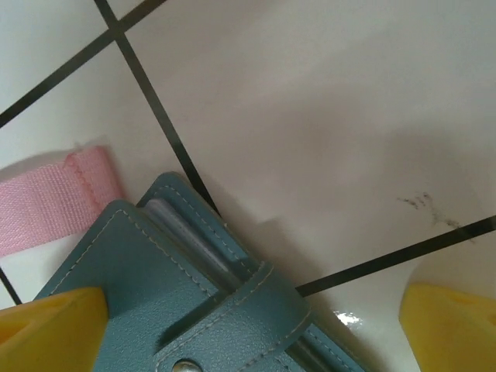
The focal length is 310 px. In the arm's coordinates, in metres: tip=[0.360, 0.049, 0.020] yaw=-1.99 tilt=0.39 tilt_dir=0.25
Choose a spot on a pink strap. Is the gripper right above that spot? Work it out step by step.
Pink strap: at (46, 209)
Spot straight below the gripper: (254, 302)
Offset right in the image ≈ -0.082 m
Offset up in the image ≈ 0.025 m
Image right, in the arm's axes = (cos(yaw), sin(yaw)) = (cos(-1.99), sin(-1.99)) = (-0.407, -0.913)
Image up, in the arm's axes = (-sin(yaw), cos(yaw)) = (0.913, -0.407)
Move = offset right · image right + offset up · image up = -0.082 · (-0.407, -0.913) + 0.025 · (0.913, -0.407) = (0.056, 0.065) m
Target = tip + move = (0.360, 0.049) + (0.056, 0.065) = (0.416, 0.114) m
Distance to move = √(0.056² + 0.065²) = 0.086 m
Lined up (within 0.02 m)? 0.086 ≥ 0.02, so no
